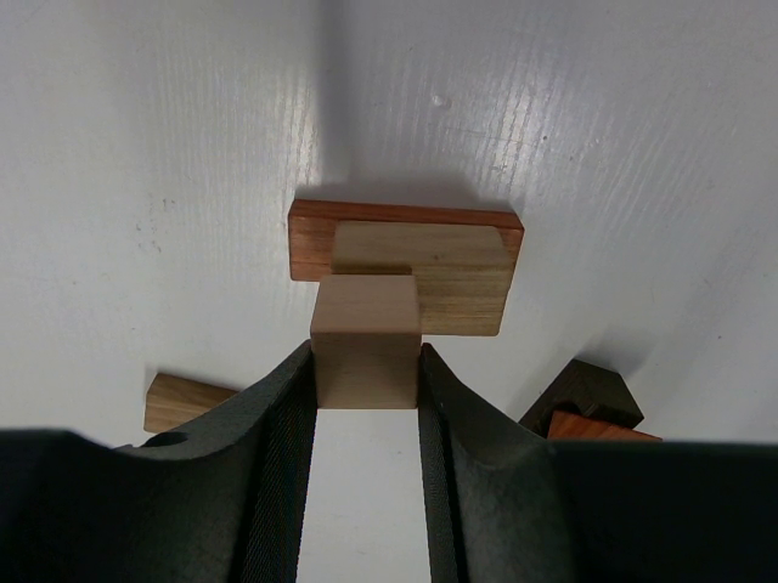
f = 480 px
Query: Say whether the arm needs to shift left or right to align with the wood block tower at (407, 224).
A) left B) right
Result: B)
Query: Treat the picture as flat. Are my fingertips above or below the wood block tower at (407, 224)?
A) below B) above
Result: A)
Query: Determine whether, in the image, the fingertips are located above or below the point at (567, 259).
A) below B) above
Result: A)
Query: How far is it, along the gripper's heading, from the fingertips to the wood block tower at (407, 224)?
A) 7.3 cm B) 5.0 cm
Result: B)
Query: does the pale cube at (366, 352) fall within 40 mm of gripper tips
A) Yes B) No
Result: A)
